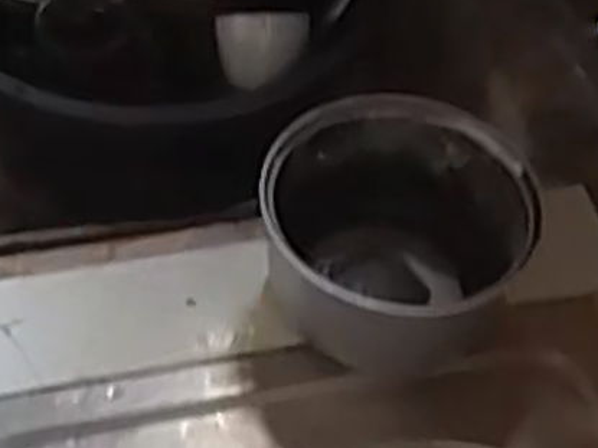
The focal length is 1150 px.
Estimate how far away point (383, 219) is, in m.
0.71
